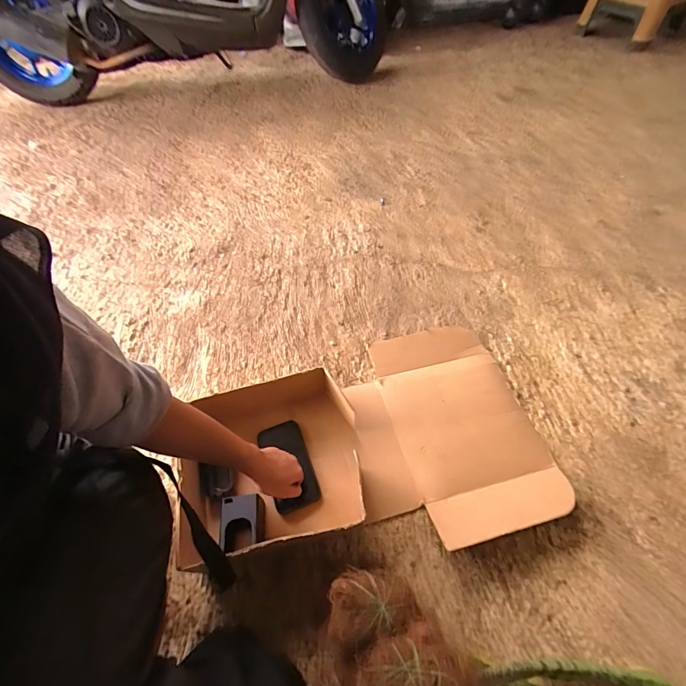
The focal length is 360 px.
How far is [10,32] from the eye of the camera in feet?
4.41

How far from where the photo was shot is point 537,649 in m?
0.50

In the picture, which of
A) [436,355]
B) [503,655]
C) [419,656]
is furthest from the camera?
[436,355]

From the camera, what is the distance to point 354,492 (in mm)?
604

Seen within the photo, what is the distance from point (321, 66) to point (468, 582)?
6.597 feet

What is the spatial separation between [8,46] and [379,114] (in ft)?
5.07

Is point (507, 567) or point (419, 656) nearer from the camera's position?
point (419, 656)

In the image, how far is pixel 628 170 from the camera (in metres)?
1.06

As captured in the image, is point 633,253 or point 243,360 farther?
point 633,253

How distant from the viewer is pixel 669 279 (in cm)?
84.3

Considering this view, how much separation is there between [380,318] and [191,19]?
4.698 ft

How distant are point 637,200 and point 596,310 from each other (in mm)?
440

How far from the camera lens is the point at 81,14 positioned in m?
1.39

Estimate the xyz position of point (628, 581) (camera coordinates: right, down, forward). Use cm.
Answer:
(41.9, 35.0, 53.3)

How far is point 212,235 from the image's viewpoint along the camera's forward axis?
1.03m

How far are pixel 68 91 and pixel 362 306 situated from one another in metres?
1.70

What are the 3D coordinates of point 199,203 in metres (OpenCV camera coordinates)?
(-0.448, -0.434, 1.132)

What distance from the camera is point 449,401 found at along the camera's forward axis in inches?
27.10

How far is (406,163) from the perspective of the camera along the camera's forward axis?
3.776 ft

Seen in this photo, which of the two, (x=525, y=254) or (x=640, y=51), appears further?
(x=640, y=51)

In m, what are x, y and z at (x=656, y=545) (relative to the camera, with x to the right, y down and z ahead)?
(0.478, 0.308, 0.555)

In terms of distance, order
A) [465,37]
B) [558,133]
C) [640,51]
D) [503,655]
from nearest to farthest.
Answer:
[503,655]
[558,133]
[640,51]
[465,37]

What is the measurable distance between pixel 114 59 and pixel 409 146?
1298 mm
